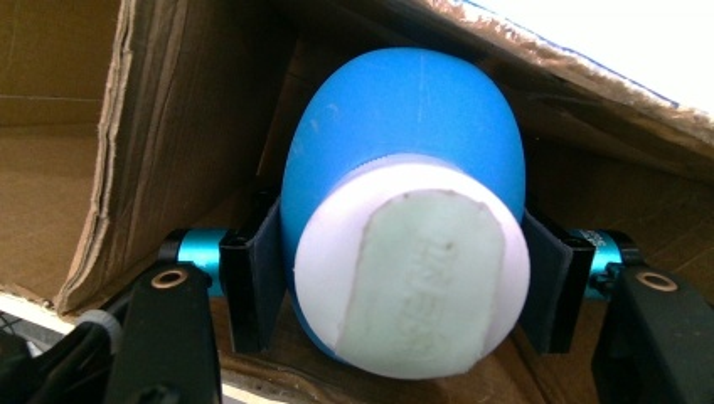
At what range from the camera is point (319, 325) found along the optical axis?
0.213ft

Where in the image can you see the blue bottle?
[404,159]

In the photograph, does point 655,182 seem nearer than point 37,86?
Yes

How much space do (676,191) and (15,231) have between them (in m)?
0.201

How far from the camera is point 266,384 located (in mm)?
92

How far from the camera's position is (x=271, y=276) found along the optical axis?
0.085m

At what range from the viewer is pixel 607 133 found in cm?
9.9

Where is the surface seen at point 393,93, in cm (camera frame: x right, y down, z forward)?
(0.7, -2.2, 7.5)

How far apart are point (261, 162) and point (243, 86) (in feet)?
0.296

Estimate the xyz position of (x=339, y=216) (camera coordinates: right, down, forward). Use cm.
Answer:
(-0.3, 0.2, 6.1)

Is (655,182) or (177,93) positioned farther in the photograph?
(655,182)

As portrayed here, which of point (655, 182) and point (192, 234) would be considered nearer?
point (192, 234)

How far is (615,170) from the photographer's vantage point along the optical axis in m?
0.140

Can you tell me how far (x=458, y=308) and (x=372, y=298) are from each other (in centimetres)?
1.5

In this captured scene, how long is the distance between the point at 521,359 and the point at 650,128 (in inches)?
4.39

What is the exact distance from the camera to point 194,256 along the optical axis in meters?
0.077

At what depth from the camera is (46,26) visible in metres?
0.165

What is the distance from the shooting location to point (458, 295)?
61 mm
